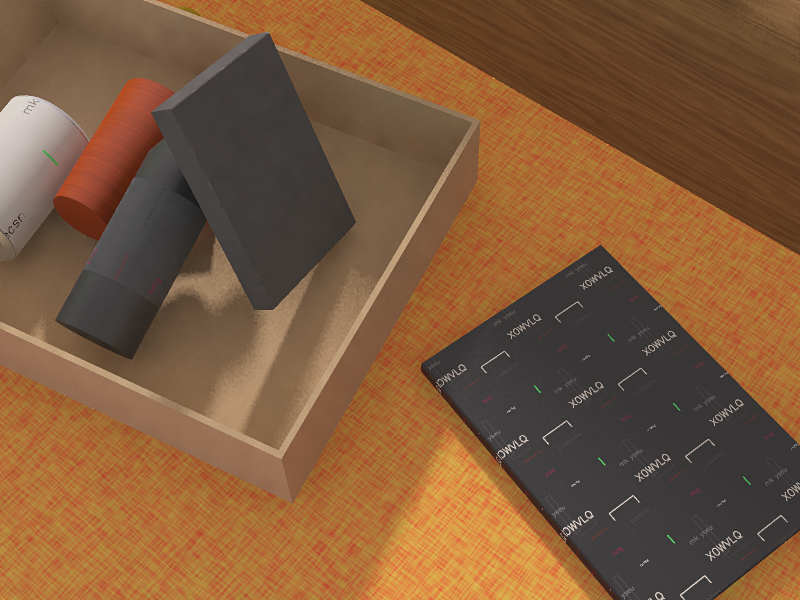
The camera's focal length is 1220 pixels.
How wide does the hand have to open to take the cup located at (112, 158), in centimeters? 4.2 centimetres
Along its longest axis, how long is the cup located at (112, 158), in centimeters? 12.5 centimetres
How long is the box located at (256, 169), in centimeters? 16.2 centimetres
